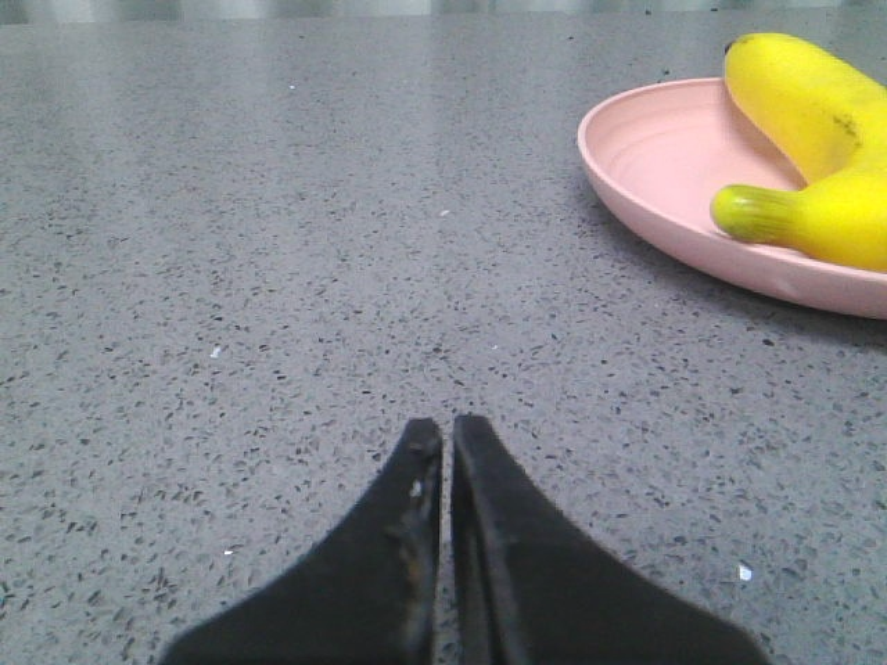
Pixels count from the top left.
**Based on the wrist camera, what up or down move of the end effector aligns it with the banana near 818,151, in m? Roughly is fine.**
Up: 0.03 m.

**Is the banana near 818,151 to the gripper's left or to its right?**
Right.

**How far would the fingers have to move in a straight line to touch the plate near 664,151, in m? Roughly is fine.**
Roughly 0.27 m.

